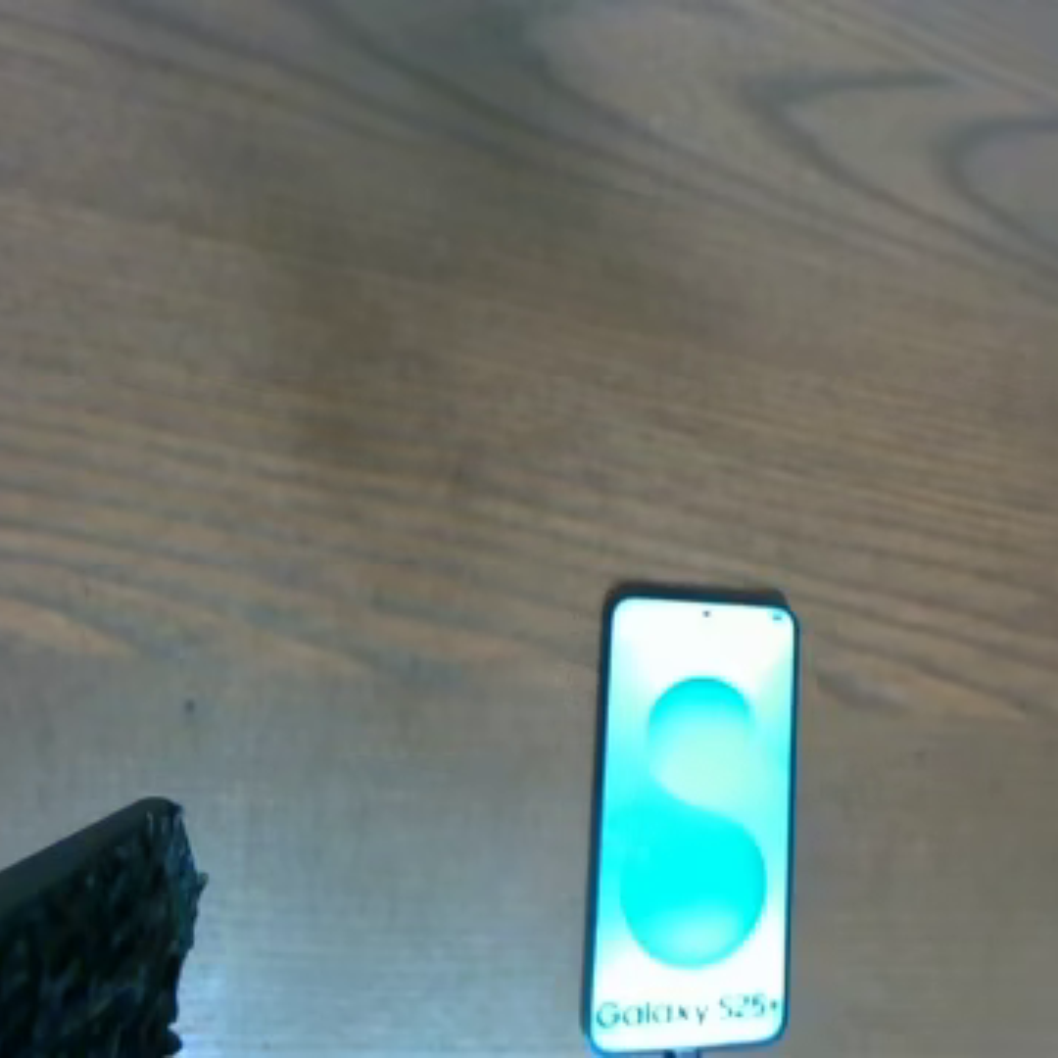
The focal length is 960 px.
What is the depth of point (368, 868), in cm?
31.1
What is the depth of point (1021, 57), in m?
0.449
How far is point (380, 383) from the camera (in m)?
0.332
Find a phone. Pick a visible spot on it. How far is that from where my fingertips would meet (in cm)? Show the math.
Where the fingertips would meet: pixel (648, 867), depth ≈ 9.5 cm
Phone: pixel (697, 686), depth ≈ 34.8 cm
Forward = object depth − fingertip depth = 34.8 − 9.5 = 25.3 cm
Right of the fingertips ≈ 1.5 cm
Down from the fingertips ≈ 2.3 cm
Distance = √(forward² + right² + down²) = √(25.3² + 1.5² + 2.3²) = 25.4 cm
